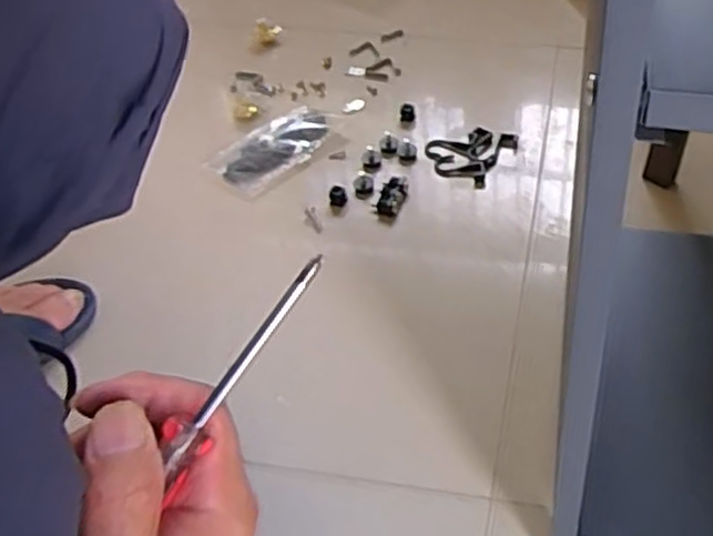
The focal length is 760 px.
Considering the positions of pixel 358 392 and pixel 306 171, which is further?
pixel 306 171

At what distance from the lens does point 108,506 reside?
268 millimetres

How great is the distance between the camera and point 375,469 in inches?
22.63

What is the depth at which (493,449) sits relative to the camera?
0.572 metres

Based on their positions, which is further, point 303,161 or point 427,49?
point 427,49

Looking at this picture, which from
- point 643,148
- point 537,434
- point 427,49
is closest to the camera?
point 537,434

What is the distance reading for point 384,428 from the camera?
1.964 ft

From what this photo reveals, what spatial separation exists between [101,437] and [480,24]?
2.722 feet

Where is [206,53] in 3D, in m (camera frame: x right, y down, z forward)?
(-0.185, -0.271, 0.966)

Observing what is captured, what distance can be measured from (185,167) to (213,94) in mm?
138

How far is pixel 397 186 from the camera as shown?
756 millimetres

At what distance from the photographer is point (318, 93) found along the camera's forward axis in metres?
0.893

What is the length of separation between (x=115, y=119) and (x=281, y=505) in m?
0.295

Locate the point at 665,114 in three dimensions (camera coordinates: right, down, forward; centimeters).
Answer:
(10.5, -5.2, 24.2)

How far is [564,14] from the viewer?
3.186 feet

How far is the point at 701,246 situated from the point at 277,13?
25.81 inches

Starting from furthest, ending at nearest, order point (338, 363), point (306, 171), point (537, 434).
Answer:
1. point (306, 171)
2. point (338, 363)
3. point (537, 434)

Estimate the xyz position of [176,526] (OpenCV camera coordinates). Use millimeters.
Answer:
(-58, 84, 285)

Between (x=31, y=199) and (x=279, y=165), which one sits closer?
(x=31, y=199)

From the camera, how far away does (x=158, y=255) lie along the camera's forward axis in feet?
2.454

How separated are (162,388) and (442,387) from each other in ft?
1.145

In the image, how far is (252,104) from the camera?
88.4 cm

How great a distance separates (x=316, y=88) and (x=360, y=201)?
21.0 cm
